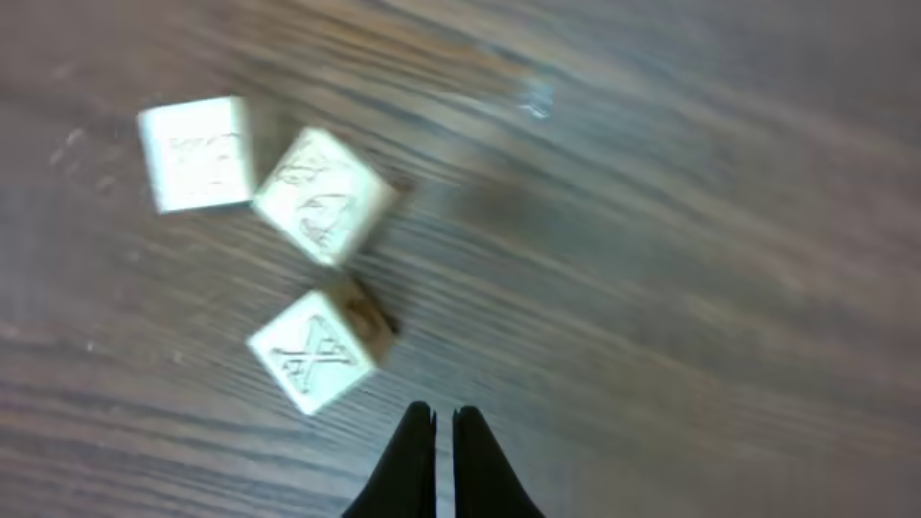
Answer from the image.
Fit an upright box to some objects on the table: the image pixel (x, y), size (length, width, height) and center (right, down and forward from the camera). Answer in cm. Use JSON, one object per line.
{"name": "white wooden cube", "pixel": [334, 337], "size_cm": [3.2, 3.0, 3.0], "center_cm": [-4.3, 2.6, 15.6]}

